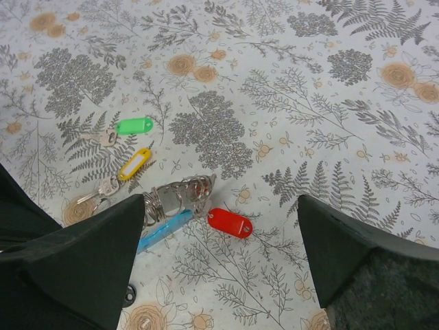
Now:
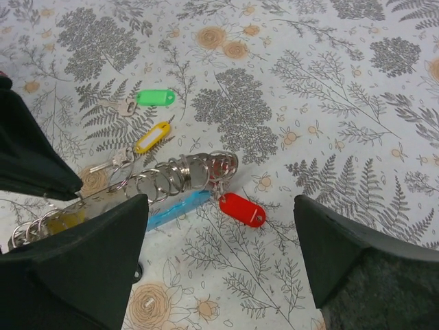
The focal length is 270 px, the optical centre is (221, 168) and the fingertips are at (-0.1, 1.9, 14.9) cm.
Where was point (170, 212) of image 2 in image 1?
[158, 233]
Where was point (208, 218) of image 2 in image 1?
[195, 235]
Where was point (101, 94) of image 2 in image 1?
[82, 128]
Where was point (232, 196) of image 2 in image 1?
[218, 210]
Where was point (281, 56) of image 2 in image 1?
[248, 76]
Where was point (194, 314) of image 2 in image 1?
[190, 329]
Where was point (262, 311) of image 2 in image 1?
[254, 317]
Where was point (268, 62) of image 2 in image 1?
[236, 82]
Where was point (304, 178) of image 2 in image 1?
[280, 186]
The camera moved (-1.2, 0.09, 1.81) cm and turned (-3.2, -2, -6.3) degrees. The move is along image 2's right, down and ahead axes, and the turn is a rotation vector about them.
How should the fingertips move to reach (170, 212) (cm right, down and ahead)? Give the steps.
In image 1: (158, 233)
Lens distortion: small
With the camera's turn undone = (158, 233) rotated by (3.2, 2, 6.3) degrees = (163, 210)
Shift in x = 163 - 170 = -7 px, too small to triangulate
Estimated depth: about 26.8 cm
Right of the camera = (x - centre x) * depth / focal length = (170 - 221) * 26.8 / 270 = -5.1 cm
Down from the camera = (y - centre y) * depth / focal length = (212 - 168) * 26.8 / 270 = 4.4 cm
From the fingertips = (right, down, depth) - fingertips = (-5.1, 4.4, 26.8) - (-0.1, 1.9, 14.9) = (-5.0, 2.5, 11.9) cm
Is that point where the fingertips would close? no
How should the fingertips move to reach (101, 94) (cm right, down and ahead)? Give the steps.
In image 1: (82, 128)
Lens distortion: small
With the camera's turn undone = (82, 128) rotated by (3.2, 2, 6.3) degrees = (98, 99)
Shift in y = 99 - 94 = 5 px, too small to triangulate
Estimated depth: about 33.9 cm
Right of the camera: about -15.3 cm
Down from the camera: about -9.3 cm
From the fingertips = (right, down, depth) - fingertips = (-15.3, -9.3, 33.9) - (-0.1, 1.9, 14.9) = (-15.2, -11.2, 19.0) cm
Is that point where the fingertips would close? no
